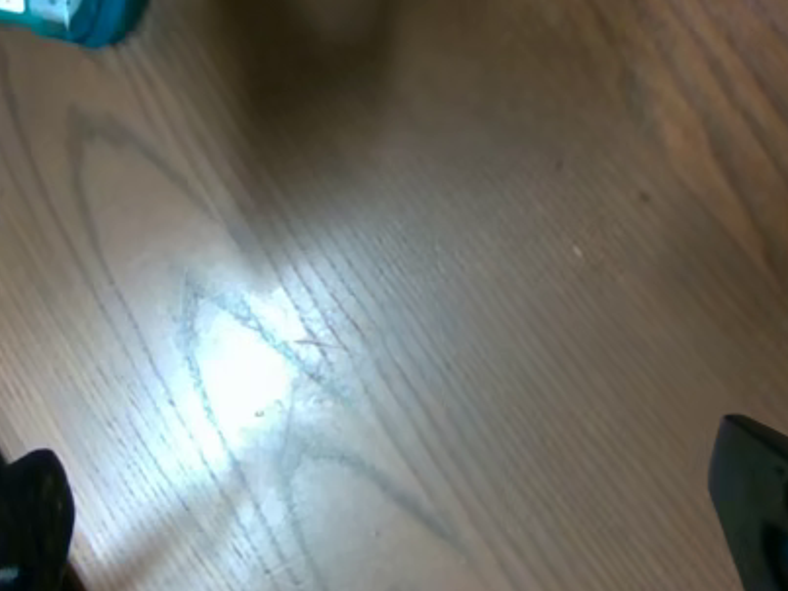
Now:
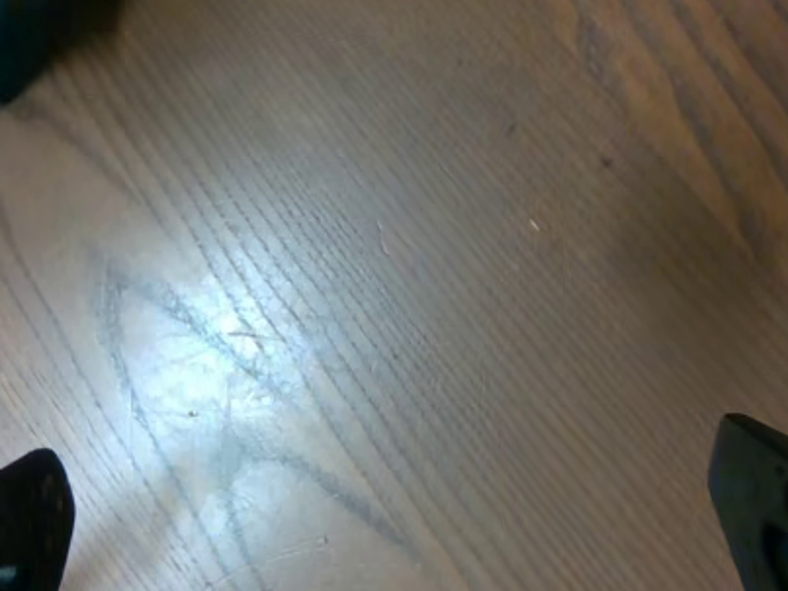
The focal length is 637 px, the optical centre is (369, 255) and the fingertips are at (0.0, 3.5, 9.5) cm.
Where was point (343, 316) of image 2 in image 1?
[401, 328]
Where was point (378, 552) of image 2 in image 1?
[426, 546]
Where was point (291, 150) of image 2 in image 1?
[359, 178]
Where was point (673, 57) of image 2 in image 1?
[706, 105]
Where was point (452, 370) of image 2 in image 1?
[499, 380]
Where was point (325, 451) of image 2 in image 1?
[380, 451]
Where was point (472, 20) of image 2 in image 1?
[525, 68]
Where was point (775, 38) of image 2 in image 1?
out of view
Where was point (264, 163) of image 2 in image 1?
[334, 189]
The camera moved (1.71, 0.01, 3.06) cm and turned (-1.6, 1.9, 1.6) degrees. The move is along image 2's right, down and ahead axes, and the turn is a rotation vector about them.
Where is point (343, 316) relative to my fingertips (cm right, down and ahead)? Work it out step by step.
Same point in image 1: (401, 328)
Lens distortion: small
With the camera's turn undone = (401, 328) rotated by (1.6, -1.9, -1.6) degrees = (382, 309)
Disparity in x = 382 - 343 = 39 px
Pixels from centre = 382 - 369 = 13 px
Depth = (focal length * move right - pixels from centre * move ahead) / disparity = (637 * 1.71 - 13 * 3.06) / 39 = (1089.27 - 39.78) / 39 = 1049.49 / 39 = 26.9 cm
Right of the camera = (x - centre x) * depth / focal length = (343 - 369) * 26.9 / 637 = -1.1 cm
Down from the camera = (y - centre y) * depth / focal length = (316 - 255) * 26.9 / 637 = 2.6 cm
Offset = (right, down, depth) - fingertips = (-1.1, 2.6, 26.9) - (0.0, 3.5, 9.5) = (-1.1, -0.9, 17.4) cm
Between the fingers? no
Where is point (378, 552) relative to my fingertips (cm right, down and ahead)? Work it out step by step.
Same point in image 1: (426, 546)
Lens distortion: small
With the camera's turn undone = (426, 546) rotated by (1.6, -1.9, -1.6) degrees = (412, 523)
Disparity in x = 412 - 378 = 34 px
Pixels from centre = 412 - 369 = 43 px
Depth = (focal length * move right - pixels from centre * move ahead) / disparity = (637 * 1.71 - 43 * 3.06) / 34 = (1089.27 - 131.58) / 34 = 957.69 / 34 = 28.2 cm
Right of the camera ~ 0.4 cm
Down from the camera ~ 13.3 cm
Offset = (right, down, depth) - fingertips = (0.4, 13.3, 28.2) - (0.0, 3.5, 9.5) = (0.4, 9.8, 18.7) cm
Between the fingers? no
